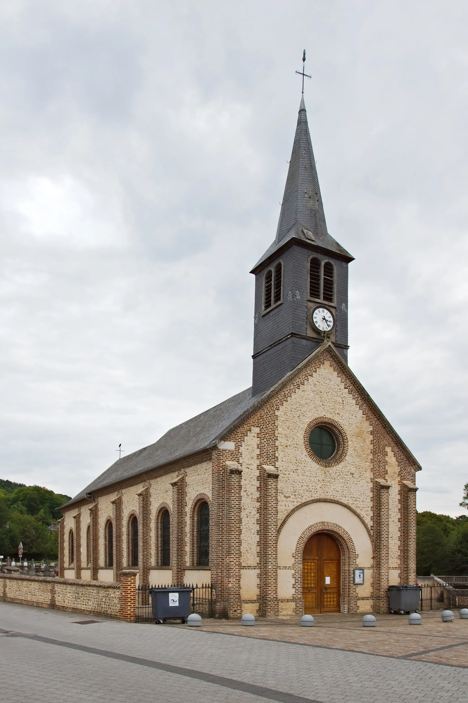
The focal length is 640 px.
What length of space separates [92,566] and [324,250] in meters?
22.0

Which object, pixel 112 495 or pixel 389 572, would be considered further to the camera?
pixel 112 495

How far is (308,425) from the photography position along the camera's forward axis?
22875mm

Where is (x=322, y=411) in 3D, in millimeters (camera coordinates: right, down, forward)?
(3232, 2178, 23328)

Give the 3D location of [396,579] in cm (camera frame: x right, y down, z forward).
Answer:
(609, 849, 2383)

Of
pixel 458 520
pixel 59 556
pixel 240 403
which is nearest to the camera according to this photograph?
pixel 240 403

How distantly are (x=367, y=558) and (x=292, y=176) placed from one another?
651 inches

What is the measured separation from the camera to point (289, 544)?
2148 centimetres

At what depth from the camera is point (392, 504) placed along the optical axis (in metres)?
24.5

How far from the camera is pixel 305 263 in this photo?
25.3m

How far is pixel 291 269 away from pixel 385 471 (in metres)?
8.59

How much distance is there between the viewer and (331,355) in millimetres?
23969

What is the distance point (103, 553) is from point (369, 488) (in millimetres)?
16606

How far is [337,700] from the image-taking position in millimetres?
8219

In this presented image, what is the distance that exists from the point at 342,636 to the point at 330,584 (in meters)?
7.59

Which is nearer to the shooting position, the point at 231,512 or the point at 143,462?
the point at 231,512

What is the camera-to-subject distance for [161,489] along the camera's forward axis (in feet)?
87.1

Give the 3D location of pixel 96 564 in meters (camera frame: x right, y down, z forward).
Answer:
(-7.52, 11.59, 34.78)

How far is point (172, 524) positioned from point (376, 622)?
8.56m

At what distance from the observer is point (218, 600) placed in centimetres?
1972

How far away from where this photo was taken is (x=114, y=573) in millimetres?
31656

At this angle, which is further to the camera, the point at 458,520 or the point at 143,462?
the point at 458,520

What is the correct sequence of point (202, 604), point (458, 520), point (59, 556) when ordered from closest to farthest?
point (202, 604)
point (59, 556)
point (458, 520)
